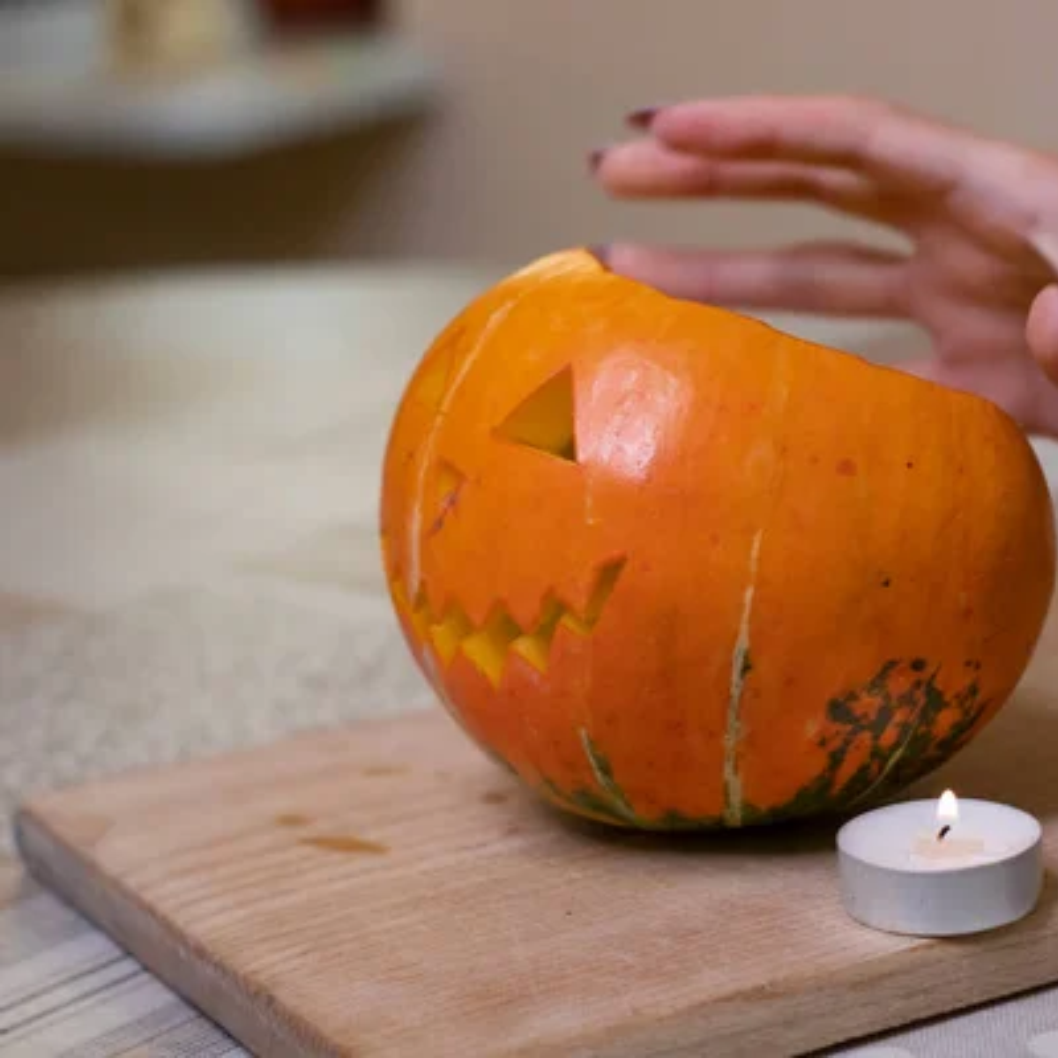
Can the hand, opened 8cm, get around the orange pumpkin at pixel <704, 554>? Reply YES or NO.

NO.

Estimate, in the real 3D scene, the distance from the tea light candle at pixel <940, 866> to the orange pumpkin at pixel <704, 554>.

Roughly 7.8cm.

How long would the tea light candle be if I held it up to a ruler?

Roughly 3.9cm.

